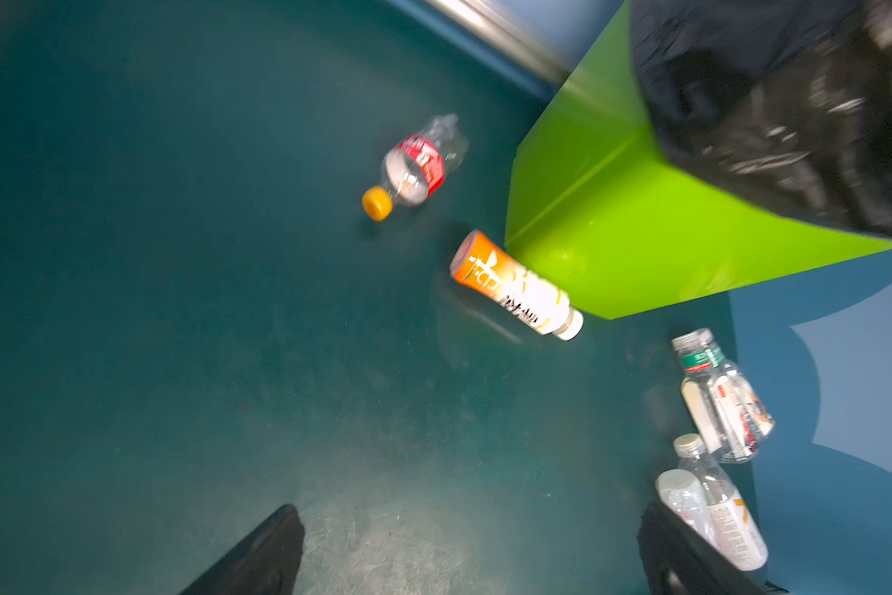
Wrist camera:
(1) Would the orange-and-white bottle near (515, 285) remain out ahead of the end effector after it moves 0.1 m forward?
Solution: Yes.
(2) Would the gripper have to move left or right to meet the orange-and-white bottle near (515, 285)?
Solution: Right.
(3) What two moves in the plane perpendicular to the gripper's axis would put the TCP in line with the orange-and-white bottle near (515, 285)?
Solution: 0.056 m right / 0.061 m down.
